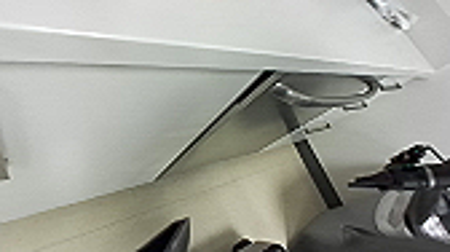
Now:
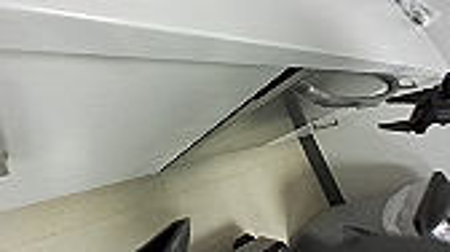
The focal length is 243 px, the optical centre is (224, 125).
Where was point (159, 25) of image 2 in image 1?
[134, 37]
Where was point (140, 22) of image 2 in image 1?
[117, 35]
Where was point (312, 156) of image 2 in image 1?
[308, 162]
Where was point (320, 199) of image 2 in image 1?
[317, 202]
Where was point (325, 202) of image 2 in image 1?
[323, 205]
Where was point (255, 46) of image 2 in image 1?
[225, 53]
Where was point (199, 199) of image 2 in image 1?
[197, 206]
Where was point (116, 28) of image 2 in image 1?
[97, 40]
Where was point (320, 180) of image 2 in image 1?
[317, 185]
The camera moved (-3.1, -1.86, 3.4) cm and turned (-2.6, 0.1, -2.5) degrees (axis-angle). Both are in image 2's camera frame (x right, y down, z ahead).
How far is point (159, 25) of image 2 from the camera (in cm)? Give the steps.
Same point in image 1: (134, 37)
Lens distortion: small
With the camera's turn undone = (134, 37) rotated by (2.6, -0.1, 2.5) degrees = (136, 20)
Parallax in x = 136 − 159 = -23 px
Pixels from centre = 136 − 224 = -88 px
Depth = (focal length × move right − pixels from centre × move ahead) / parallax = (243 × (-3.1) − (-88) × 3.4) / (-23) = (-753.3 − (-299.2)) / (-23) = -454.1 / (-23) = 19.7 cm
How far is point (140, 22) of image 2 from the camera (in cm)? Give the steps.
Same point in image 1: (117, 35)
Lens distortion: small
With the camera's turn undone = (117, 35) rotated by (2.6, -0.1, 2.5) degrees = (119, 17)
Parallax in x = 119 − 140 = -21 px
Pixels from centre = 119 − 224 = -105 px
Depth = (focal length × move right − pixels from centre × move ahead) / parallax = (243 × (-3.1) − (-105) × 3.4) / (-21) = (-753.3 − (-357)) / (-21) = -396.3 / (-21) = 18.9 cm
